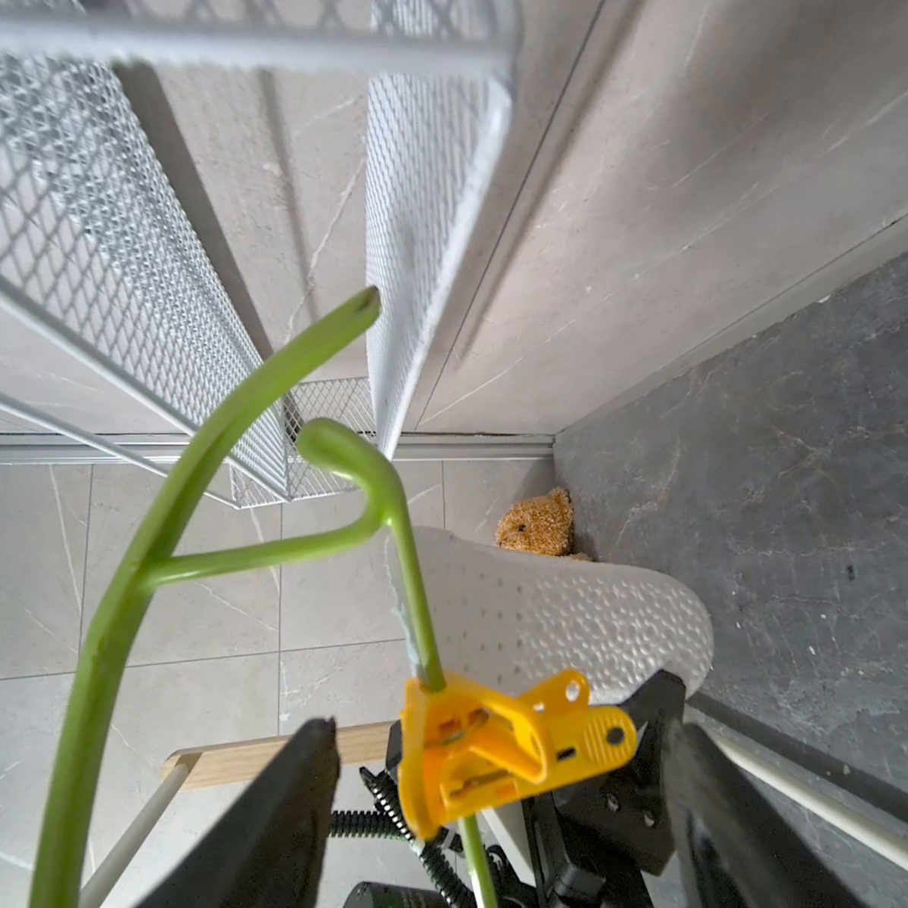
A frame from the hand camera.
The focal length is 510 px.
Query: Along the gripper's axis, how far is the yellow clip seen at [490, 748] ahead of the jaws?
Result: Looks like 2.8 centimetres.
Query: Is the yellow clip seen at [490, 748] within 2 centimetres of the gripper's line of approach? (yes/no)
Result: no
